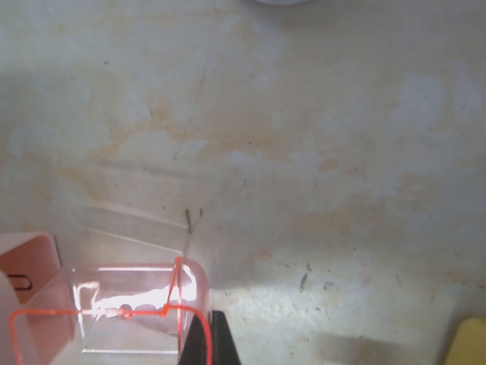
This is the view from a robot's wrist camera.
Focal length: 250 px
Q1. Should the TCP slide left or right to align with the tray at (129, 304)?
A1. left

